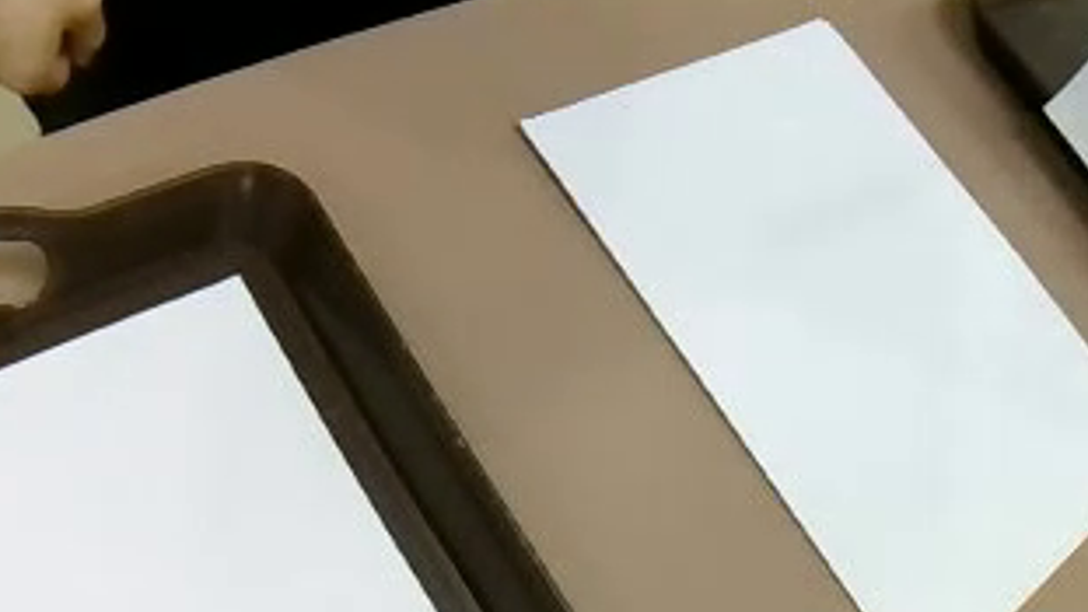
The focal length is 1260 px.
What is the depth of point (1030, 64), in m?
0.717
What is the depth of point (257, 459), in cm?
43.6
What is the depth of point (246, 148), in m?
0.492
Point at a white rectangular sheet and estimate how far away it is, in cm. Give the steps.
Position in the image: (949, 438)
Endpoints: (685, 66), (1044, 575)
Span in pixels = sqrt((1044 - 685)^2 + (575 - 66)^2) = 623 px
Actual span ≈ 30.0 cm
Distance = focal length * actual span / span in pixels = 1260 * 30.0 / 623 = 60.7 cm
